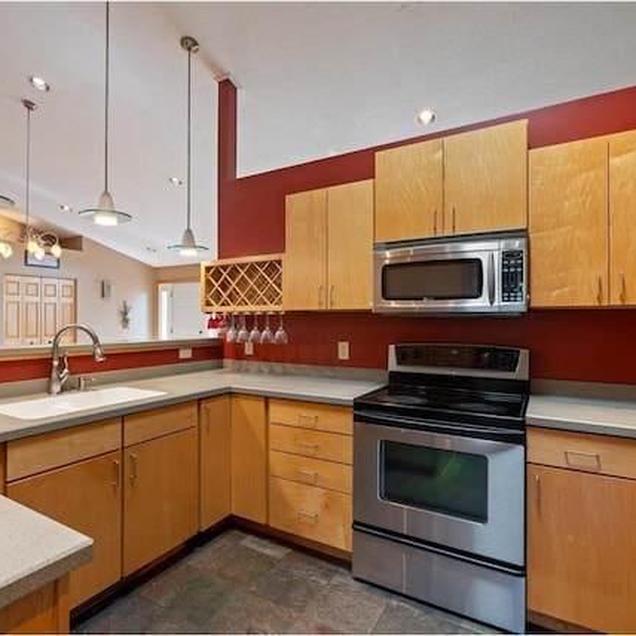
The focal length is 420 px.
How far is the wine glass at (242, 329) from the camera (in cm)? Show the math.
Edge pixels: (244, 315), (242, 343)
Physical span: about 19.8 cm
Apparent span = sqrt((244 - 242)^2 + (343 - 315)^2) = 28 px
Depth = focal length * physical span / apparent span = 420 * 19.8 / 28 = 297.0 cm
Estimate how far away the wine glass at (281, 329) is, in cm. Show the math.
Edge pixels: (281, 313), (281, 344)
Physical span: about 20.7 cm
Apparent span = 344 - 313 = 31 px
Depth = focal length * physical span / apparent span = 420 * 20.7 / 31 = 280.5 cm
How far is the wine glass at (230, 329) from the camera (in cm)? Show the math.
Edge pixels: (233, 315), (229, 342)
Physical span: about 19.6 cm
Apparent span = sqrt((233 - 229)^2 + (342 - 315)^2) = 27 px
Depth = focal length * physical span / apparent span = 420 * 19.6 / 27 = 304.9 cm
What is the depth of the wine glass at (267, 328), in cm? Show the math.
Edge pixels: (267, 314), (267, 343)
Physical span: about 19.6 cm
Apparent span = 343 - 314 = 29 px
Depth = focal length * physical span / apparent span = 420 * 19.6 / 29 = 283.9 cm
